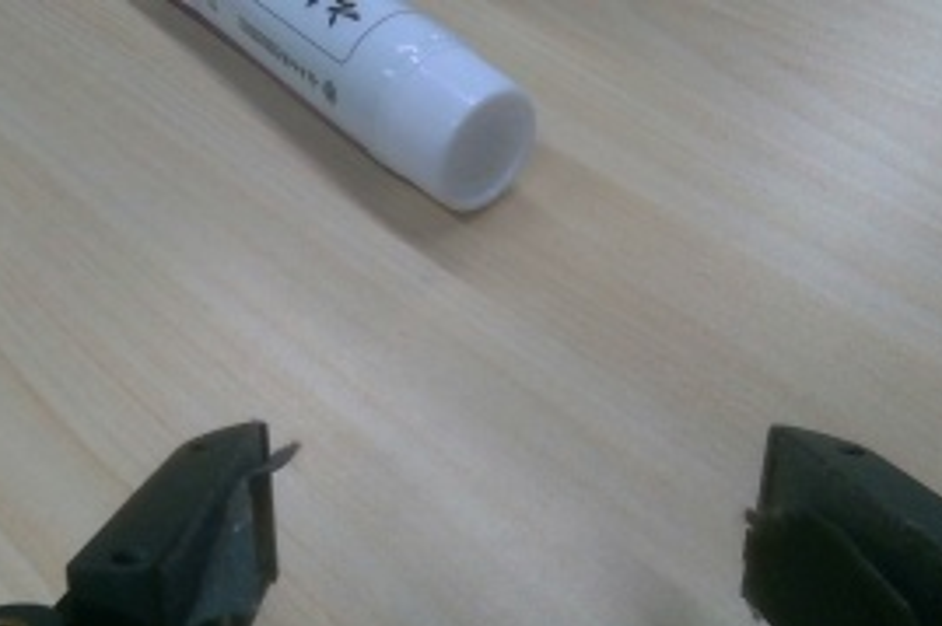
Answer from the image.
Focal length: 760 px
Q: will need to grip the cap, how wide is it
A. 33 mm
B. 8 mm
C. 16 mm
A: A. 33 mm
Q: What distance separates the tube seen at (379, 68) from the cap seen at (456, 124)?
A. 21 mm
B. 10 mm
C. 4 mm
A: A. 21 mm
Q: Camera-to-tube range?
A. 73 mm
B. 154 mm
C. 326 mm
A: B. 154 mm
